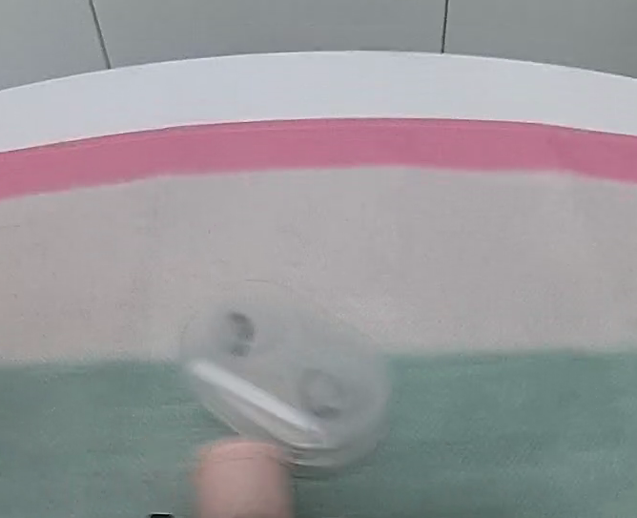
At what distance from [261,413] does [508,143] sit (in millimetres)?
156

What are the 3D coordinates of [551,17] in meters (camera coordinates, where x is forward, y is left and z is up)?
(0.730, -0.328, 0.349)

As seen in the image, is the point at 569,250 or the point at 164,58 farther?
the point at 164,58

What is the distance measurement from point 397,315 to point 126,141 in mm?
136

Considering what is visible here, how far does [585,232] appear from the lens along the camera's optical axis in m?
0.196

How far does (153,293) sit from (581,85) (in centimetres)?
23.3

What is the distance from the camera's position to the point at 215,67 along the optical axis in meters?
0.274

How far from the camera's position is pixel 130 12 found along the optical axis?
729 mm

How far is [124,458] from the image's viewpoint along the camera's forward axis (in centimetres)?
13.7

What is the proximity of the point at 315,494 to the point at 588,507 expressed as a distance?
7.1 cm

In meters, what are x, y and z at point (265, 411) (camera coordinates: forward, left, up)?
(0.138, 0.013, -0.037)

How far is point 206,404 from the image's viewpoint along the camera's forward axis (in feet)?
0.476

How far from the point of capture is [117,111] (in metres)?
0.250

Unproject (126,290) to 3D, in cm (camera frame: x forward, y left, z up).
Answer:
(17.6, 5.9, -0.9)

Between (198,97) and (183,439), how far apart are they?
6.49 inches

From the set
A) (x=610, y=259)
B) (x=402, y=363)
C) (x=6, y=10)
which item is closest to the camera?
(x=402, y=363)

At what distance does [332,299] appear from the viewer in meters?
0.173

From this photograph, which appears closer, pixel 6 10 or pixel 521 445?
pixel 521 445

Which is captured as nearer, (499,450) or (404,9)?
(499,450)

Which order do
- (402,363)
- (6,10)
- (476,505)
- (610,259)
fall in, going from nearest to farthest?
(476,505) → (402,363) → (610,259) → (6,10)

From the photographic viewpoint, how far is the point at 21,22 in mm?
718

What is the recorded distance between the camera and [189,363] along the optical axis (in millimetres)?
151

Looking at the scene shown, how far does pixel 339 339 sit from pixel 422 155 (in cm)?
9.3
